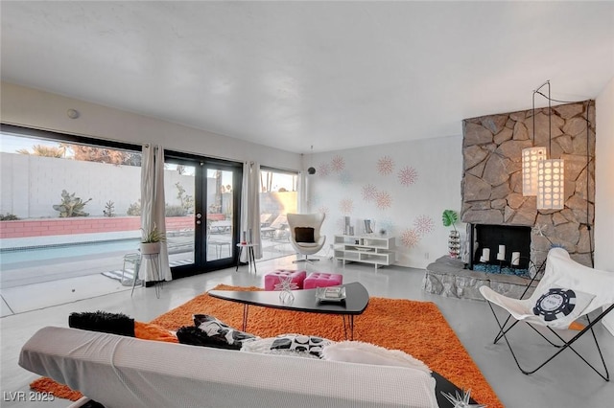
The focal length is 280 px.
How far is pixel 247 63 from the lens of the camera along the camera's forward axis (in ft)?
8.51

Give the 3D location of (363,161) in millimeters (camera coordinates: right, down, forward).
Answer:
(1282, -975, 6371)

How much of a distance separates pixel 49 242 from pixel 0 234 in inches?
18.9

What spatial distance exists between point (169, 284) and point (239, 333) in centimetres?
348

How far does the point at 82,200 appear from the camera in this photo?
12.6 feet

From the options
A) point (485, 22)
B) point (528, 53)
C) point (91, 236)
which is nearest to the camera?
point (485, 22)

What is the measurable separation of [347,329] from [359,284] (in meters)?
0.47

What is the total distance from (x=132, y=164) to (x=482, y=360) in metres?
4.96

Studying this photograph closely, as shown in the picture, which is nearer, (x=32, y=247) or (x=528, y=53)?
(x=528, y=53)

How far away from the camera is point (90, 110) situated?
143 inches

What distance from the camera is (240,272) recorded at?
5203 millimetres

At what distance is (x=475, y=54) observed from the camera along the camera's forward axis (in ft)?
7.86

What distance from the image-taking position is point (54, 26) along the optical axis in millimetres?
2072

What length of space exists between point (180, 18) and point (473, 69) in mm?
2584

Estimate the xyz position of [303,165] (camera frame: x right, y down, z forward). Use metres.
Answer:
(-0.09, -1.02, 7.30)

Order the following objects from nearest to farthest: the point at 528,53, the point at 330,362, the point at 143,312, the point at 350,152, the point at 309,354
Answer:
1. the point at 330,362
2. the point at 309,354
3. the point at 528,53
4. the point at 143,312
5. the point at 350,152

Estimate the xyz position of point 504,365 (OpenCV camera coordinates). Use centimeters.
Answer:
(159, 130, 225)

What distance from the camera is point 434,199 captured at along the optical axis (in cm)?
546

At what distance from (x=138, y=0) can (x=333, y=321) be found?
3.14 m

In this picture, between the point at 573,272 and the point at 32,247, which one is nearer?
the point at 573,272

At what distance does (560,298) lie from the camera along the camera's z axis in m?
2.42

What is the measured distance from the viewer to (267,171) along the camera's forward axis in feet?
21.7

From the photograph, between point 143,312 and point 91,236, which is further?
point 91,236
